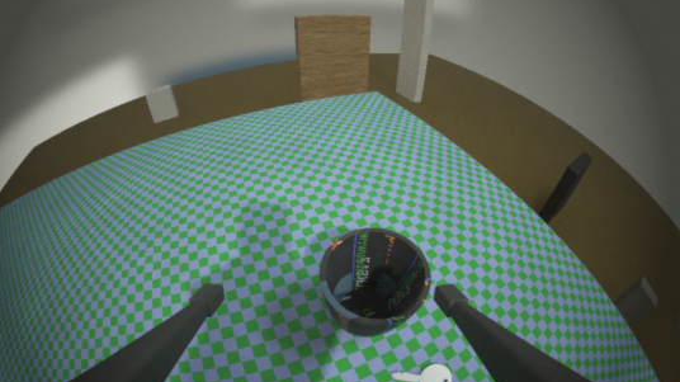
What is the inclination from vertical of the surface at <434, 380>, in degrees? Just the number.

90

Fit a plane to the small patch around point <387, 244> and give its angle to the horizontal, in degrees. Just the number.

86

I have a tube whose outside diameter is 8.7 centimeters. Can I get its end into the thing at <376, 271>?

no

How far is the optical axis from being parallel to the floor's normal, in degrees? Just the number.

48

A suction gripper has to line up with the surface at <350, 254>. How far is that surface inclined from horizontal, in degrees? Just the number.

83

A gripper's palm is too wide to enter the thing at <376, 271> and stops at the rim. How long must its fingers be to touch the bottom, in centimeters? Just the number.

6.5

